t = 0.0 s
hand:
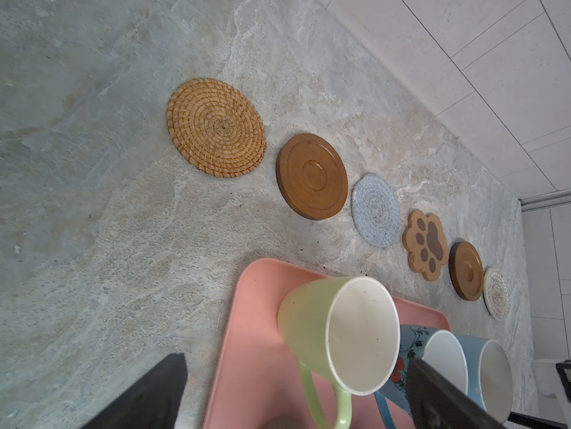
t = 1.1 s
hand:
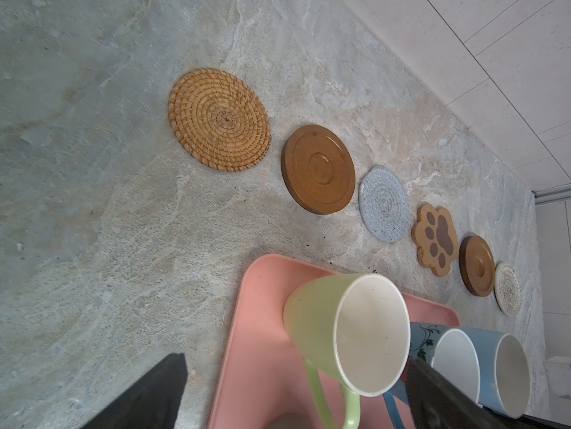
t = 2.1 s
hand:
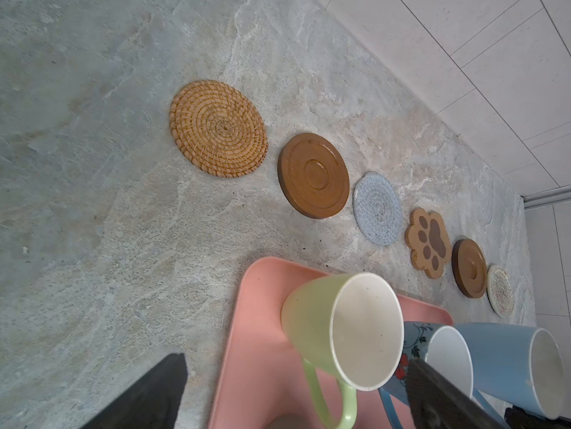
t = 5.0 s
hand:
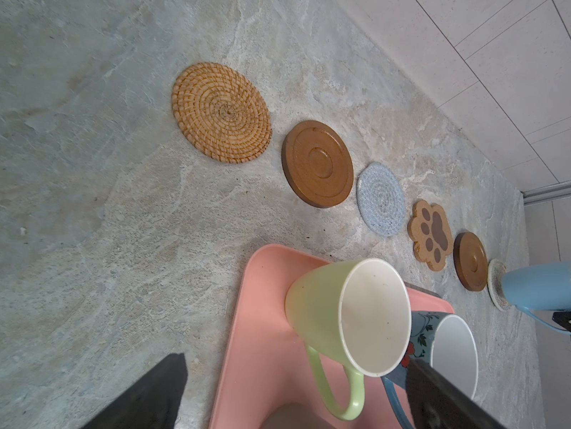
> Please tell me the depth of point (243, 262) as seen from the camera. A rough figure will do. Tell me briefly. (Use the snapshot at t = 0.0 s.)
Roughly 10 inches from the viewpoint.
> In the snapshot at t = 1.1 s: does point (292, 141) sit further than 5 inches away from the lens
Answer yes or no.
Yes
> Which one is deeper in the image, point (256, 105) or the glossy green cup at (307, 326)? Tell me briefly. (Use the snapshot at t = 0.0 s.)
Probably point (256, 105).
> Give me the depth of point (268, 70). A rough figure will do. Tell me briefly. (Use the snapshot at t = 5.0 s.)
Maybe 13 inches.
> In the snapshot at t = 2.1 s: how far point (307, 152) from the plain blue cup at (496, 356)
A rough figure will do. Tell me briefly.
About 13 inches, straight-line.
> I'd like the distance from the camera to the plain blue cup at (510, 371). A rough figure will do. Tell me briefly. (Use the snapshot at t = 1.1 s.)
10 inches or so.
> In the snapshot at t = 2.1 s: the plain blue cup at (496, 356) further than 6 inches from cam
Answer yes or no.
Yes
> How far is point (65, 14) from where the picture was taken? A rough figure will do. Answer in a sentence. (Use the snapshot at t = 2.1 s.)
Point (65, 14) sits about 9 inches away.
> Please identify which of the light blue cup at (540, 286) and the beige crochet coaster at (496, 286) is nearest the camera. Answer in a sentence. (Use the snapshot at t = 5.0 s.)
That's the light blue cup.
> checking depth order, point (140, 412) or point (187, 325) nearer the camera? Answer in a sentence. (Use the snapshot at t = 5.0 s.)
It looks like point (140, 412) is nearer.
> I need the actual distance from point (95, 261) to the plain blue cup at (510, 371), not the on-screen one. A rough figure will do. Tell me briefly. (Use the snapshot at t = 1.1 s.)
Roughly 18 inches in a straight line.
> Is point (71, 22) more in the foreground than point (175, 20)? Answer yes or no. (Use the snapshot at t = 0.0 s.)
Yes
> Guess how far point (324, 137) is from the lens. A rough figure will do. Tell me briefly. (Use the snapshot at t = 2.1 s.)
Looks like 14 inches.
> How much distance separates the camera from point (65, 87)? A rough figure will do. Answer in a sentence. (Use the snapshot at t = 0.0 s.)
It's roughly 9 inches from the lens.
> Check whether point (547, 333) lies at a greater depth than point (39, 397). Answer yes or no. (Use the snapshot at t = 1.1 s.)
Yes
